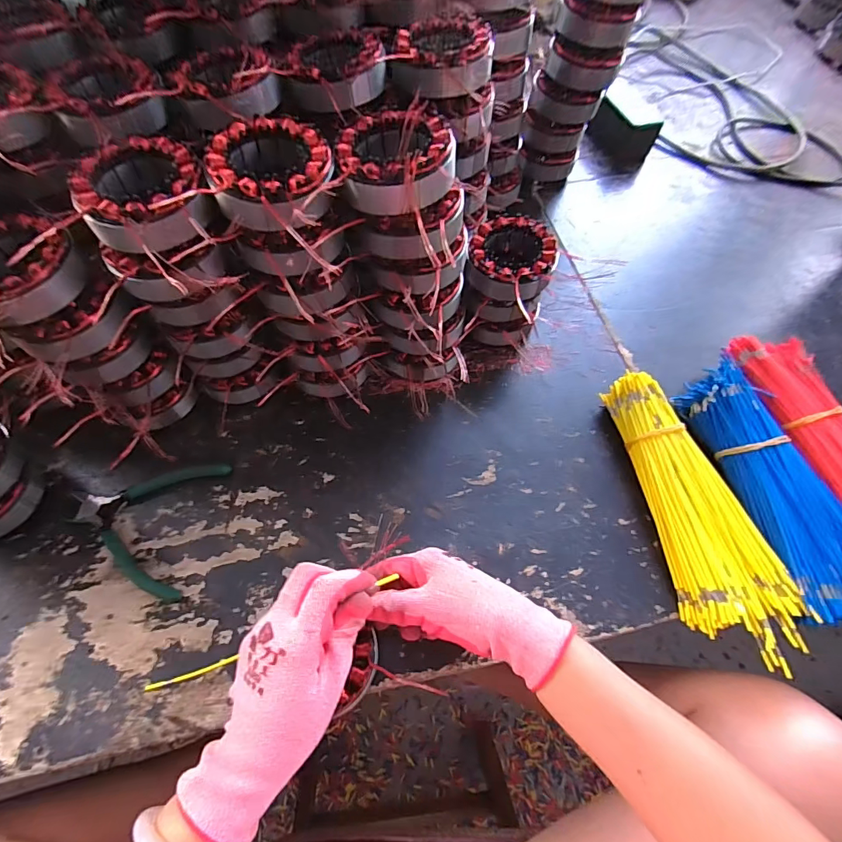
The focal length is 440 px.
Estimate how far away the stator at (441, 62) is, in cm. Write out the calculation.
Opposite edges: (389, 57), (493, 57)
Actual span across the view ≈ 9.3 cm
Span in pixels = 493 − 389 = 104 px
Depth = focal length × actual span ÷ span in pixels = 440 × 9.3 ÷ 104 = 39.3 cm
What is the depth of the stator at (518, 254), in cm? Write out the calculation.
Opposite edges: (468, 257), (558, 257)
Actual span across the view ≈ 9.1 cm
Span in pixels = 558 − 468 = 90 px
Depth = focal length × actual span ÷ span in pixels = 440 × 9.1 ÷ 90 = 44.5 cm
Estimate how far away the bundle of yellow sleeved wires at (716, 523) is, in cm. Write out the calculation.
Opposite edges: (600, 394), (791, 672)
Actual span across the view ≈ 31.5 cm
Span in pixels = √((791 − 600)² + (672 − 394)²) = 337 px
Depth = focal length × actual span ÷ span in pixels = 440 × 31.5 ÷ 337 = 41.1 cm
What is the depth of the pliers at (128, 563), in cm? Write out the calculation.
Opposite edges: (216, 464), (161, 602)
Actual span across the view ≈ 14.1 cm
Span in pixels = √((216 − 161)² + (602 − 464)²) = 149 px
Depth = focal length × actual span ÷ span in pixels = 440 × 14.1 ÷ 149 = 41.6 cm
